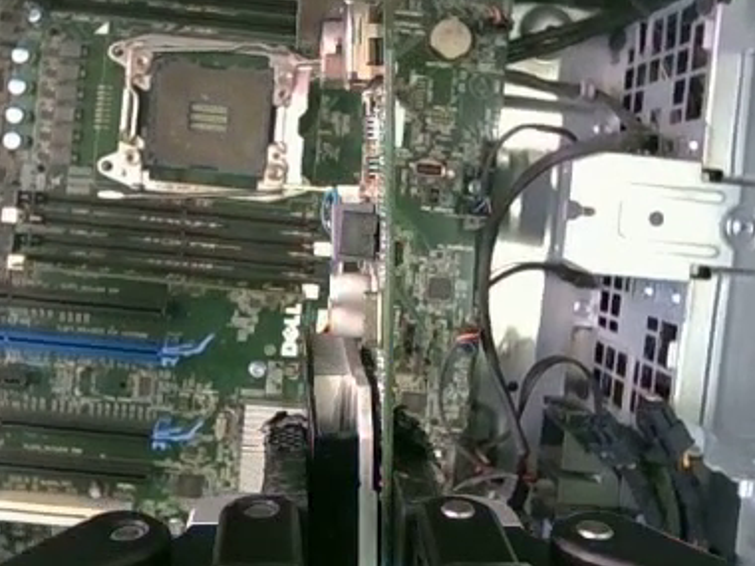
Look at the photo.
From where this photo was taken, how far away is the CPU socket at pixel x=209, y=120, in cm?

38.0 centimetres

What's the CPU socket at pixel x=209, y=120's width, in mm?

84 millimetres

